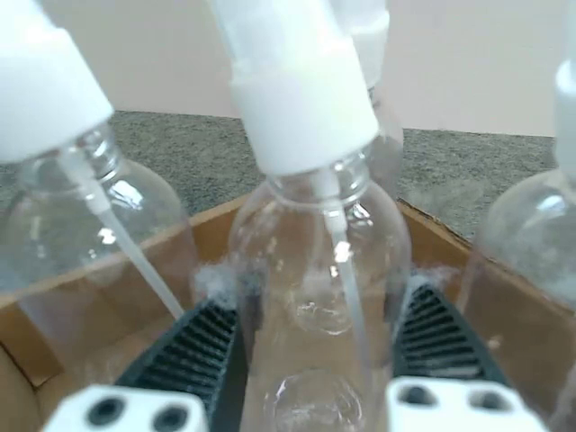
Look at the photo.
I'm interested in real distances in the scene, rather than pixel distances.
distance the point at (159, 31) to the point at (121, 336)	26 centimeters
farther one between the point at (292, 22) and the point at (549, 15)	The point at (549, 15)
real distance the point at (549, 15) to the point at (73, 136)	28 centimeters
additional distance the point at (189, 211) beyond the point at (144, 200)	15 centimeters
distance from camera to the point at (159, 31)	29 centimeters
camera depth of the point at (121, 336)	10 centimeters
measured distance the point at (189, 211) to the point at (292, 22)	18 centimeters
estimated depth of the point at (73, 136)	7 centimeters
